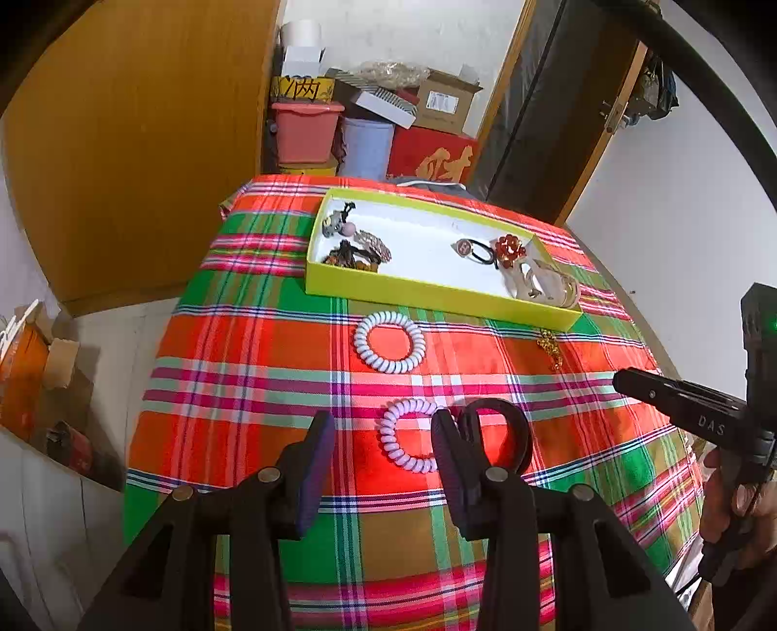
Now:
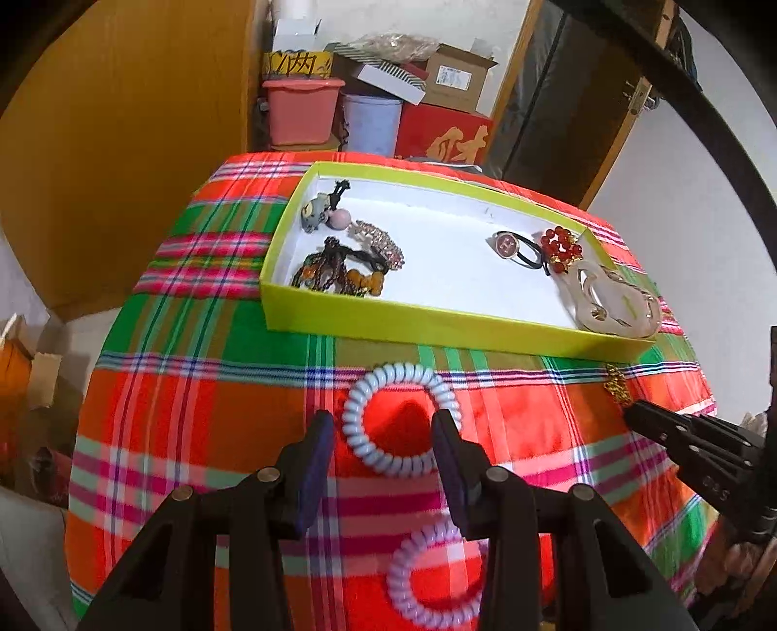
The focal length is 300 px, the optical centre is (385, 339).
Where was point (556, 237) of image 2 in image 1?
[506, 242]
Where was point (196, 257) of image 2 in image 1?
[248, 249]
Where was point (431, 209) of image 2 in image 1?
[412, 223]
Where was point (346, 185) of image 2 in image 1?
[352, 205]
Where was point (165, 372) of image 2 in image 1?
[237, 315]
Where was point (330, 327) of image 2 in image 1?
[346, 292]
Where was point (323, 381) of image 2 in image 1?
[341, 321]
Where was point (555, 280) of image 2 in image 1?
[502, 272]
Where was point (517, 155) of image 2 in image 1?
[503, 171]
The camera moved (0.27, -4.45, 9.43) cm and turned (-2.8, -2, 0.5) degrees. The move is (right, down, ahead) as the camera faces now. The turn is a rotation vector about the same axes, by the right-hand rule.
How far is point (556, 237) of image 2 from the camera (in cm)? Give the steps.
Same point in image 1: (506, 242)
Lens distortion: too large to triangulate
Depth by eye ≈ 24.1 cm
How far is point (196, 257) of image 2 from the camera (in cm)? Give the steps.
Same point in image 1: (248, 249)
Lens distortion: too large to triangulate
Depth by eye ≈ 17.0 cm
